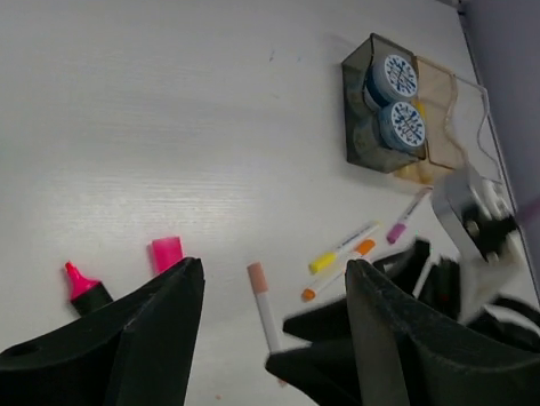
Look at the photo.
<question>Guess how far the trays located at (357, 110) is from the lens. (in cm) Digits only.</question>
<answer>56.9</answer>
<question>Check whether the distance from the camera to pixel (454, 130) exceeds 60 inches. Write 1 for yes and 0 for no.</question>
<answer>0</answer>
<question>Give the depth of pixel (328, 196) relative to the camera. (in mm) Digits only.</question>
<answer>532</answer>
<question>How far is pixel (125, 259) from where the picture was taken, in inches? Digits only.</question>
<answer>15.3</answer>
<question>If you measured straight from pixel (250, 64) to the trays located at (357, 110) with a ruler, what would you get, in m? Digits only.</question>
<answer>0.148</answer>
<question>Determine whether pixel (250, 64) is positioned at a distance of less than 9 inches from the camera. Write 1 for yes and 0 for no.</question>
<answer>0</answer>
